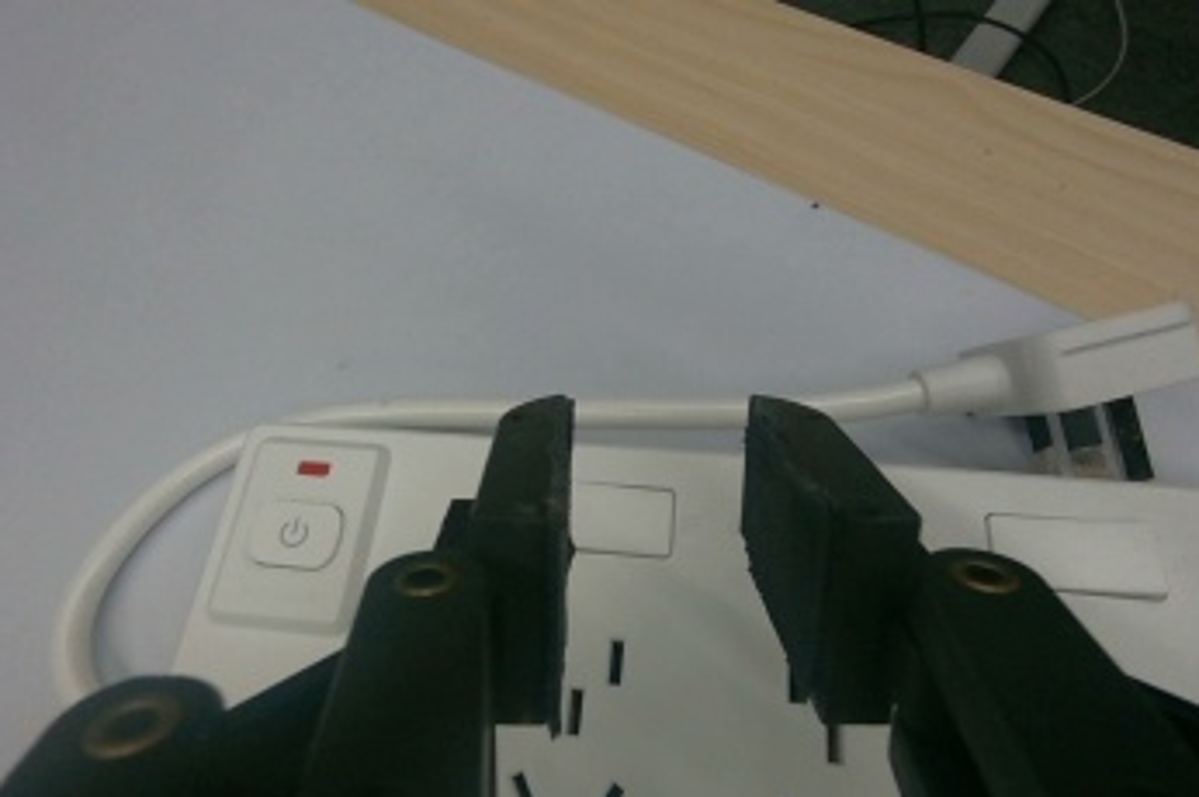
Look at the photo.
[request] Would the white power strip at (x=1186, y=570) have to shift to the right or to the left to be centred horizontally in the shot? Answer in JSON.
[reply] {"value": "left"}
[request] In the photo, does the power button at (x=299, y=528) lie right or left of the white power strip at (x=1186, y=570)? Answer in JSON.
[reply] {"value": "left"}
